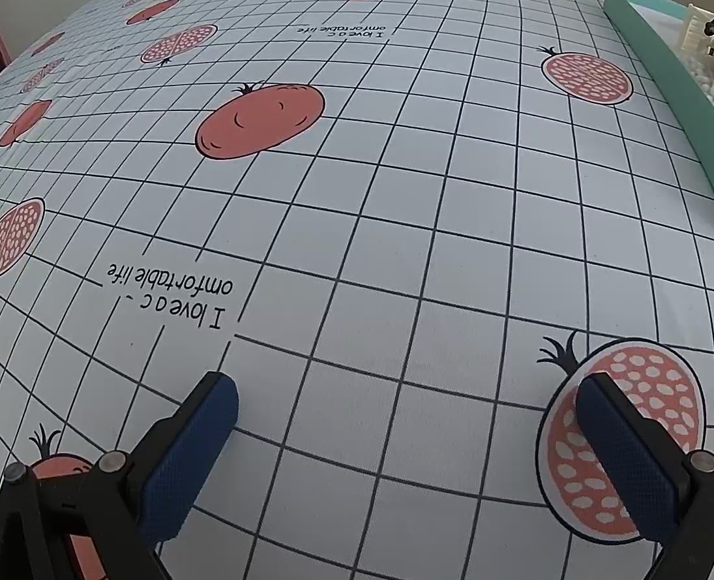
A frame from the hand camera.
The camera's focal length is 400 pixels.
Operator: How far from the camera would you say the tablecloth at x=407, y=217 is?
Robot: The camera is 14.9 centimeters from the tablecloth at x=407, y=217.
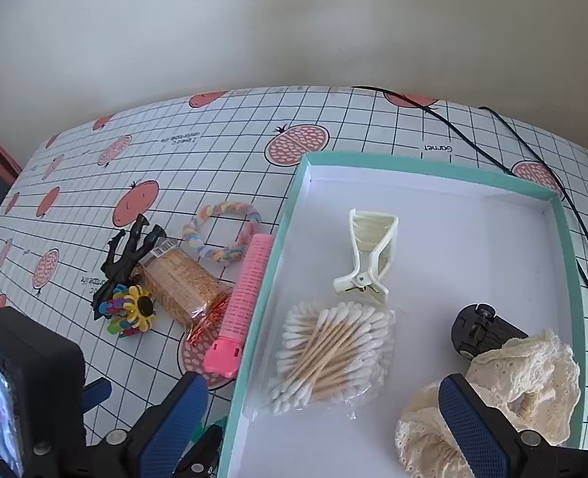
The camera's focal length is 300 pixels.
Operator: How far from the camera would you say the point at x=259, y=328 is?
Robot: The camera is 18.9 centimeters from the point at x=259, y=328.
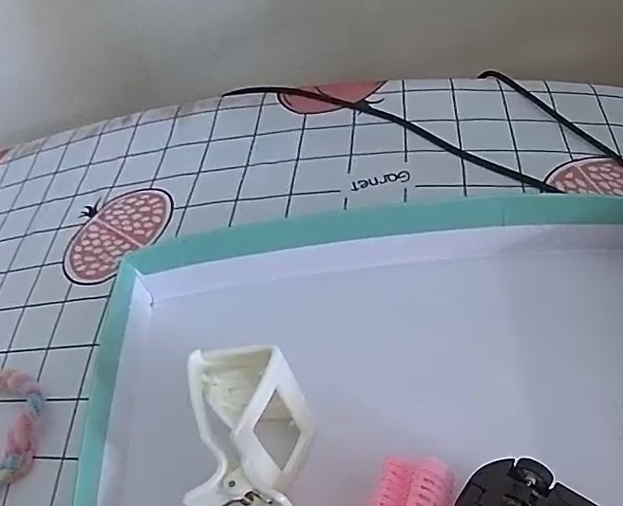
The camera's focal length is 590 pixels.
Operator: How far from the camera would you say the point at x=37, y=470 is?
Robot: The camera is 22.9 centimeters from the point at x=37, y=470.
